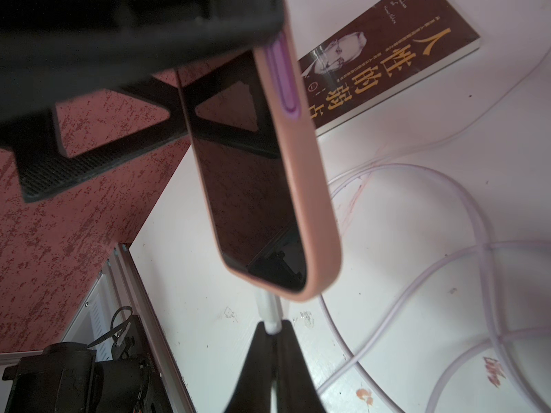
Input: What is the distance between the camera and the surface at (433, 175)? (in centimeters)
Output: Close to 22.1 centimeters.
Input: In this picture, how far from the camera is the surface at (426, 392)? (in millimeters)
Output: It's roughly 175 millimeters from the lens.
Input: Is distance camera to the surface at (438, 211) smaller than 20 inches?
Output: Yes
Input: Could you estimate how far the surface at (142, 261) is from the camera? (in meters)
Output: Its depth is about 0.465 meters.
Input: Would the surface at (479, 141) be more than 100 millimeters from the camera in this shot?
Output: Yes
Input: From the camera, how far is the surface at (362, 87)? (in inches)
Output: Close to 11.3 inches.
